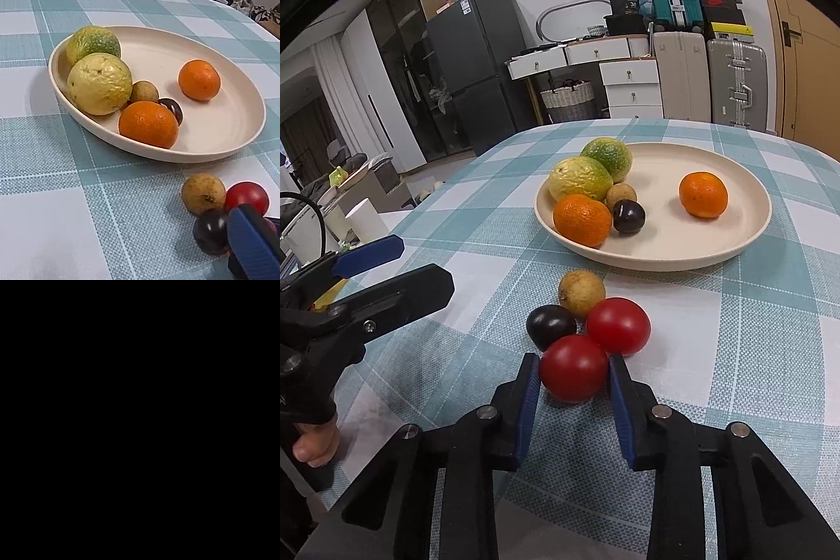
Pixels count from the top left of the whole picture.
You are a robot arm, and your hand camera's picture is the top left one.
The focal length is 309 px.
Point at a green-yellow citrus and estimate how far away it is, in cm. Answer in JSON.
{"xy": [93, 44], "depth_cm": 29.4}
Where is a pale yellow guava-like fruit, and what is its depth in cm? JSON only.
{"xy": [100, 84], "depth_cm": 24.9}
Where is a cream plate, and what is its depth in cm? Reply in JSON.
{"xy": [238, 121], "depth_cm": 30.8}
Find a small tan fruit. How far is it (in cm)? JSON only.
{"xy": [143, 92], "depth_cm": 27.8}
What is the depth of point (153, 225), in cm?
20.4
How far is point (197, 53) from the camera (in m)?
0.381
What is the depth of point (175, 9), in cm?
58.1
